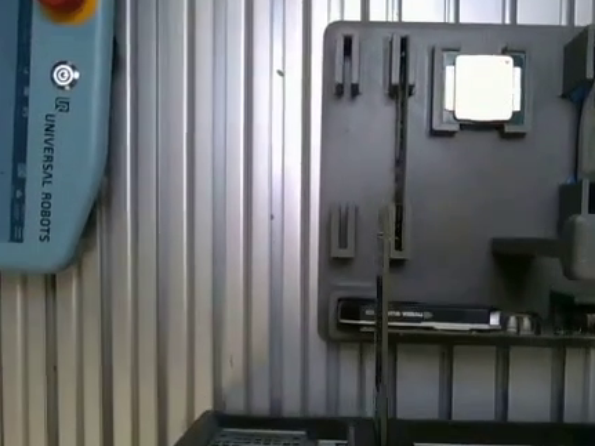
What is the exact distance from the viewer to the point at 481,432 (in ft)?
1.135

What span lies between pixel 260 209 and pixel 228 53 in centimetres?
11.0

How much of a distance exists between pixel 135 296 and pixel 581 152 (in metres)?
0.317

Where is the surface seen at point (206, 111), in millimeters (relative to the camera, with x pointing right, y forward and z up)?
(-62, 390, 77)

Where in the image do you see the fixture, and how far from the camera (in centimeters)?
[449, 184], 36.3 centimeters

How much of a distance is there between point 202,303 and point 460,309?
181 millimetres

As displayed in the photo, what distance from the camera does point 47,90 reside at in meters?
0.353

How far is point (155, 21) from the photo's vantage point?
0.396 meters

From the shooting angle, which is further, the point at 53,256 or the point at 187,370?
the point at 187,370

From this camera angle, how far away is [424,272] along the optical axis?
361 millimetres

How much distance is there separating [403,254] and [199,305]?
147 millimetres

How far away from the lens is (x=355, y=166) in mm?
370

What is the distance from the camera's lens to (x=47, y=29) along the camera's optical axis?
1.162 ft

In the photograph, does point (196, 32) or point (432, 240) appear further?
point (196, 32)

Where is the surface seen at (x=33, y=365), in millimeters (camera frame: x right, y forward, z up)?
(-187, 391, -102)

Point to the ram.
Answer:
(384,307)

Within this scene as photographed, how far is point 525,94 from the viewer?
1.156 ft

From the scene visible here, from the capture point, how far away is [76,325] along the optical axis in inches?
15.34
